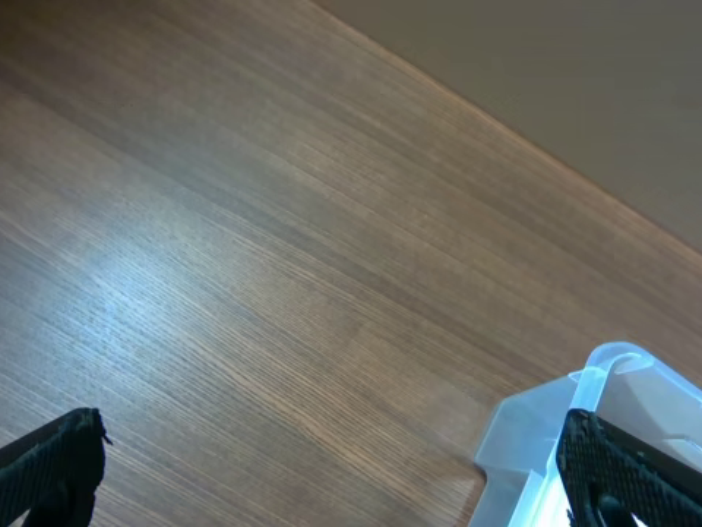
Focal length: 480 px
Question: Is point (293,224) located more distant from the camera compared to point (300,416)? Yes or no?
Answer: yes

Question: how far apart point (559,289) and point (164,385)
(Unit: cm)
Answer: about 35.9 cm

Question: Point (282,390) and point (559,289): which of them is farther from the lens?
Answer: point (559,289)

